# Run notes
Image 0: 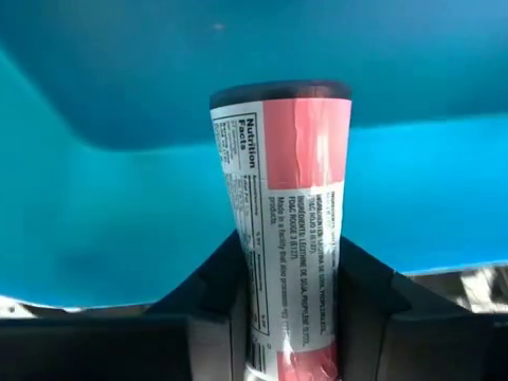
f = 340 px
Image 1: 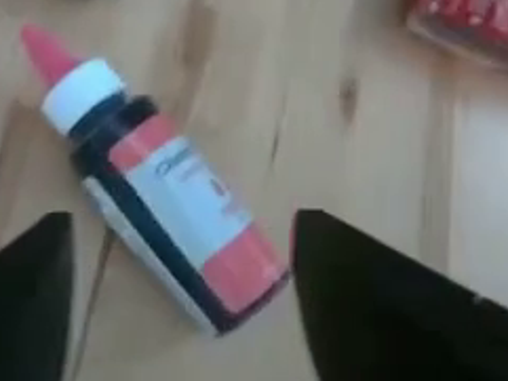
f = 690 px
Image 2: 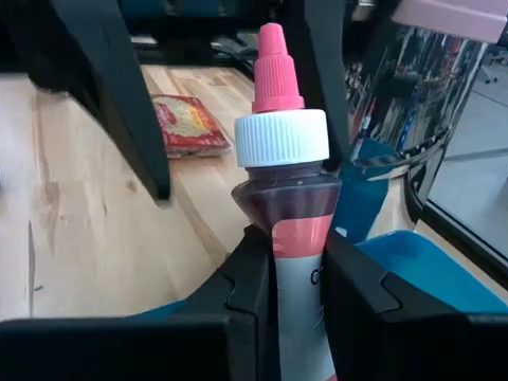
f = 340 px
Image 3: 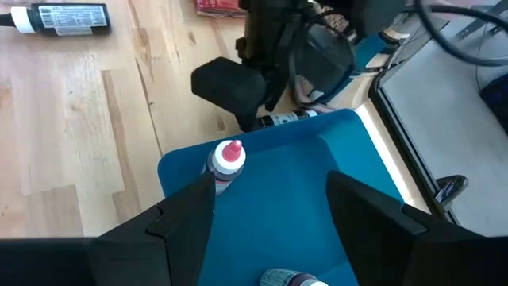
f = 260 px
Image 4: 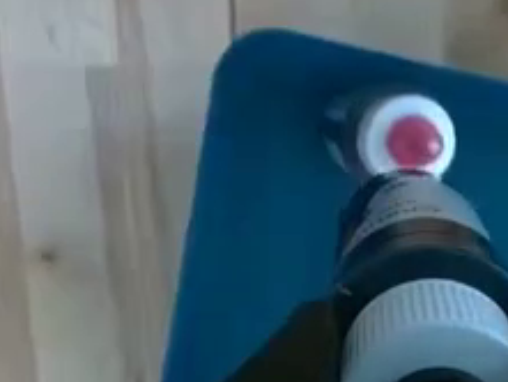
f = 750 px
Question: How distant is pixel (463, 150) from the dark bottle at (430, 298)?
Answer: 9.0 inches

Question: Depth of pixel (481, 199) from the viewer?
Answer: 12.4 inches

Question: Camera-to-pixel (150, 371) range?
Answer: 12.7 inches

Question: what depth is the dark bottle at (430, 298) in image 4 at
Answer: 3.7 inches

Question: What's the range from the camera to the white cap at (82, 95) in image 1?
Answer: 8.4 inches

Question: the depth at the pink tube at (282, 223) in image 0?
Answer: 2.8 inches

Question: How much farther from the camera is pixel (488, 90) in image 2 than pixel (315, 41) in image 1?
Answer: 144.1 inches

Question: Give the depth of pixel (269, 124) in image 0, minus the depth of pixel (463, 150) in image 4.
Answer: -9.6 inches

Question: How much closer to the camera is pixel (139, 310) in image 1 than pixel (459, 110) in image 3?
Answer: 70.0 inches

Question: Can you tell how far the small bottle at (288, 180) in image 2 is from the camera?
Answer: 3.5 inches

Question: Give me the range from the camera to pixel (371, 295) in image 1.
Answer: 3.3 inches

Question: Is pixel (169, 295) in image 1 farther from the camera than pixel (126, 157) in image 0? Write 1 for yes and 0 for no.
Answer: 1

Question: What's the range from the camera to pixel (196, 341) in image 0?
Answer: 1.5 inches

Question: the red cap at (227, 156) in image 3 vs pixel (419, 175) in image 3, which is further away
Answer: Pixel (419, 175) in image 3

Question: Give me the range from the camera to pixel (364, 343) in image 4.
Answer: 3.6 inches

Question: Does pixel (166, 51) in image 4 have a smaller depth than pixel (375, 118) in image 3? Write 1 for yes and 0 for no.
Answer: 1

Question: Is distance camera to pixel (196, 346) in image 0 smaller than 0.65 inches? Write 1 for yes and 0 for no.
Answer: 0

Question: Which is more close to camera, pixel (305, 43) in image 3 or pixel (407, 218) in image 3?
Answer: Pixel (407, 218) in image 3

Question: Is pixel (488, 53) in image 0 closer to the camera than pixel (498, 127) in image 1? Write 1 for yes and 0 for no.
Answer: 1

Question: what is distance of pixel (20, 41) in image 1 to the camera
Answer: 9.4 inches

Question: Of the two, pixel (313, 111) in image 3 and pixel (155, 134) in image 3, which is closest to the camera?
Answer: Pixel (155, 134) in image 3

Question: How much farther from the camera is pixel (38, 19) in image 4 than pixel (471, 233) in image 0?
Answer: 6.5 inches

